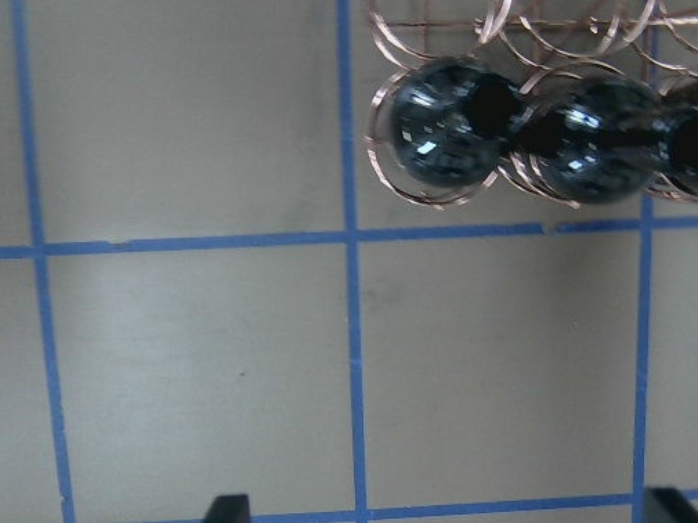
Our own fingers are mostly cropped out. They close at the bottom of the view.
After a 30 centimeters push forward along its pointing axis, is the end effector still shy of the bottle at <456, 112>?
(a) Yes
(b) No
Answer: (b)
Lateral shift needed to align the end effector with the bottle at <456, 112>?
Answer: 1.9 centimeters to the right.
